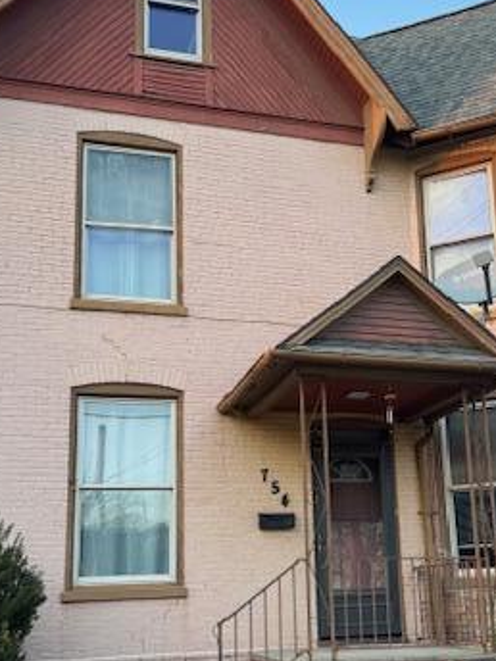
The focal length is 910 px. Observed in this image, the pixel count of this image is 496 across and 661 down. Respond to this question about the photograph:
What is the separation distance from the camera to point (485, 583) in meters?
8.92

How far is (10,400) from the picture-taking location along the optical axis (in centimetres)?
914

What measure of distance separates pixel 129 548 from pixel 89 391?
166 centimetres

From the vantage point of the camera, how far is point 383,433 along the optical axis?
9.97 meters

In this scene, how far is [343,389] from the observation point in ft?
29.1

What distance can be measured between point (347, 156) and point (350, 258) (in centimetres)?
134

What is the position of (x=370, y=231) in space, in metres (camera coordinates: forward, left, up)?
(10.84, -1.46, 1.18)

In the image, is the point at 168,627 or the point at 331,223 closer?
the point at 168,627

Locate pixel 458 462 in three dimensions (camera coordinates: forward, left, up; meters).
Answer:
(9.98, -2.37, -1.48)

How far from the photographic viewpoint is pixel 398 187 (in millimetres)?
11192

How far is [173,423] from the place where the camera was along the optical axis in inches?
374

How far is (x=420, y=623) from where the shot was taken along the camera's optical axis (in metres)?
9.37

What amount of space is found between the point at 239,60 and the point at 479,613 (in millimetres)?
6891

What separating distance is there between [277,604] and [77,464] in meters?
2.48

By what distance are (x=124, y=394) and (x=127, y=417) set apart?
24 cm

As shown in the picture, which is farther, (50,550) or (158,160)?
(158,160)

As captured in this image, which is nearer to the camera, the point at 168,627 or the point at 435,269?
the point at 168,627

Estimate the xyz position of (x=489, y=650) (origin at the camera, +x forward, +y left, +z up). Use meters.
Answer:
(8.06, -2.23, -2.96)

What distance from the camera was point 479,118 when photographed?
34.9 feet

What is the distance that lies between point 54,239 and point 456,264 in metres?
4.63

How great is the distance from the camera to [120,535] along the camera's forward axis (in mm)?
9048
